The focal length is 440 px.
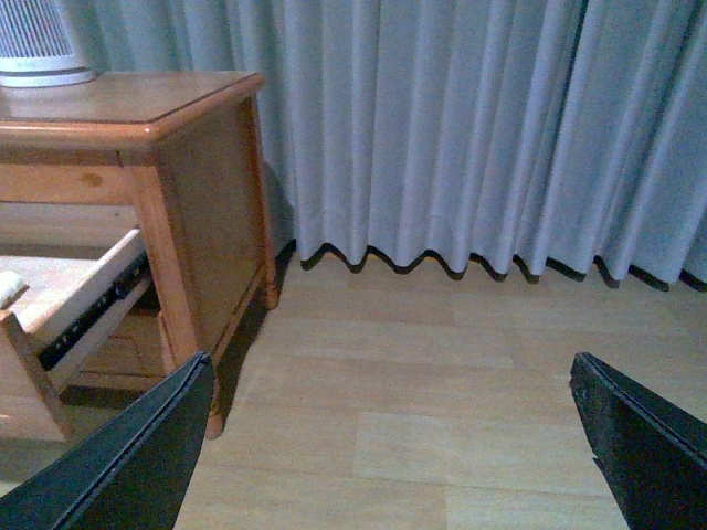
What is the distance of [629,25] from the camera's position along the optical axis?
2.727ft

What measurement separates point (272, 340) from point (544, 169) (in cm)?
70.9

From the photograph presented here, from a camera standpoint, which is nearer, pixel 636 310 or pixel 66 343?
pixel 66 343

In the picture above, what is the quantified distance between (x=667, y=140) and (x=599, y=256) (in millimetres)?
379

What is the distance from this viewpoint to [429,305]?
3.420 ft

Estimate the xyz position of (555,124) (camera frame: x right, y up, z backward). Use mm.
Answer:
(427, 310, -928)

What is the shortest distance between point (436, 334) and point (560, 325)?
0.287 m

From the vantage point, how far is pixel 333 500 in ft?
2.051

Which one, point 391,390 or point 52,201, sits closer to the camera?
point 52,201

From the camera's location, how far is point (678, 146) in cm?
94.9

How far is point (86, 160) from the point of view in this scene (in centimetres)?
47.3

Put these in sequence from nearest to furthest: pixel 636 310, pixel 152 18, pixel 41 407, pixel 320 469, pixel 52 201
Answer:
pixel 41 407
pixel 52 201
pixel 320 469
pixel 152 18
pixel 636 310

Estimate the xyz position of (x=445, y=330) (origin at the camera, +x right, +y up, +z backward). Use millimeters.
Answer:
(201, -132, -963)

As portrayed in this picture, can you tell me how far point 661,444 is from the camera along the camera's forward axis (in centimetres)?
7.5

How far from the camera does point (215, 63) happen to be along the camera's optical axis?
888 millimetres

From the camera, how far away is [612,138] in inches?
36.57

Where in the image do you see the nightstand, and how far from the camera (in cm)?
[166, 120], 46.9 cm

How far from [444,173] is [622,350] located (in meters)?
0.535

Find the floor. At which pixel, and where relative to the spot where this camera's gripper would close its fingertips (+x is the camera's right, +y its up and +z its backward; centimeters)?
(443, 420), offset (14.6, -23.5, -65.3)
